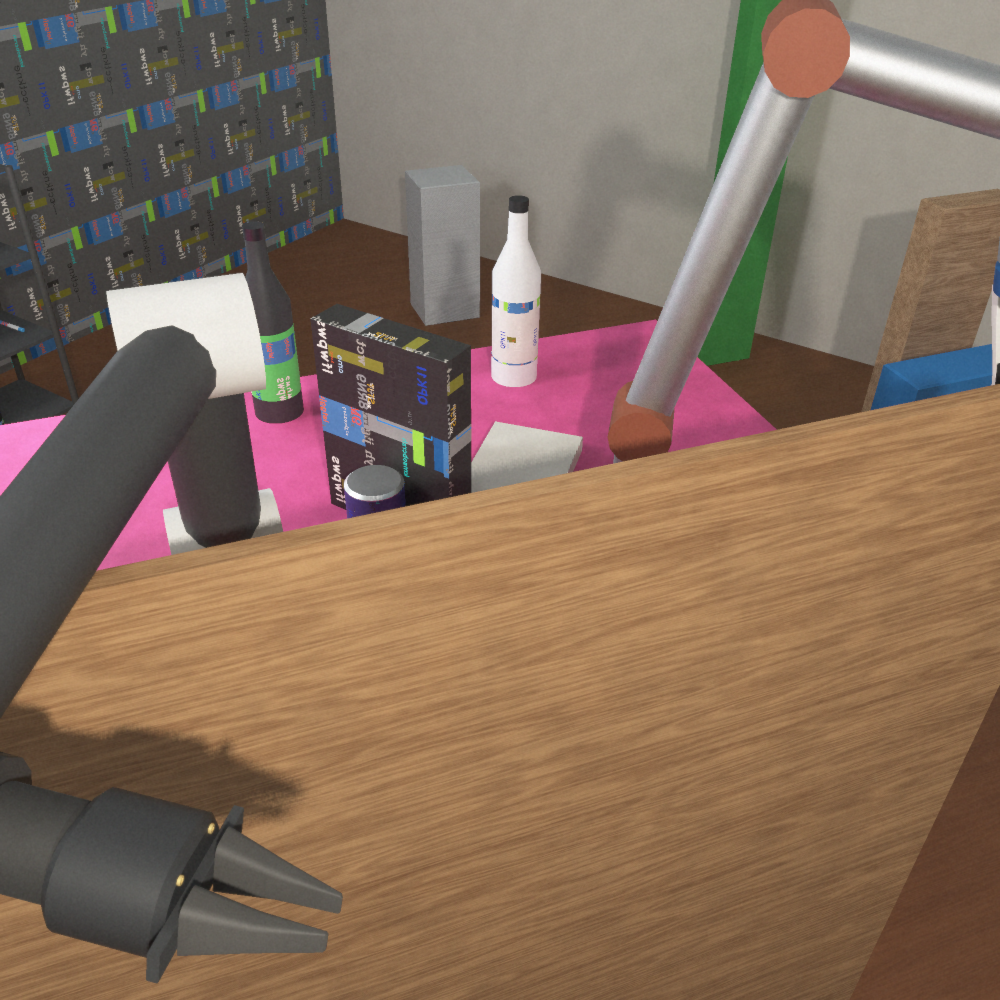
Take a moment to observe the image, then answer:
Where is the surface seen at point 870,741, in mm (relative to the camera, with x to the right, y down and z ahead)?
(440, 287, 1145)

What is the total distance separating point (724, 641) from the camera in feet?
3.035

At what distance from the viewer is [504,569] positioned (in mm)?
765

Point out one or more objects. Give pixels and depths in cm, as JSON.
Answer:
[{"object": "bottle", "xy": [516, 303], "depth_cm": 149.9}]

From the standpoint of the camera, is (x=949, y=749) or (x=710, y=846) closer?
(x=710, y=846)

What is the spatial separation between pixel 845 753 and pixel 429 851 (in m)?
0.516

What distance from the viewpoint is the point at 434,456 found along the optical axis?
116.5cm

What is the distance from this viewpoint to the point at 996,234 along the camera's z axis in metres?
2.171

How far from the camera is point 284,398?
4.812ft

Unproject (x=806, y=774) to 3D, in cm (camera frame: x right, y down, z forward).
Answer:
(36.1, 32.4, 113.6)

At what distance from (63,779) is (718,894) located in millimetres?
848

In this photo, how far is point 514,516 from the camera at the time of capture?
73.6 cm

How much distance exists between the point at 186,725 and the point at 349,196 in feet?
13.296

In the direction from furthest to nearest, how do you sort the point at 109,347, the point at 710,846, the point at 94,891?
1. the point at 109,347
2. the point at 710,846
3. the point at 94,891

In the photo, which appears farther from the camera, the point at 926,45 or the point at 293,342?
the point at 293,342

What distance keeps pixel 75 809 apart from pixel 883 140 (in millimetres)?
3241

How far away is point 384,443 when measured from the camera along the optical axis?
120.2cm

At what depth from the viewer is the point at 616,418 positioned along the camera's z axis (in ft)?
3.814
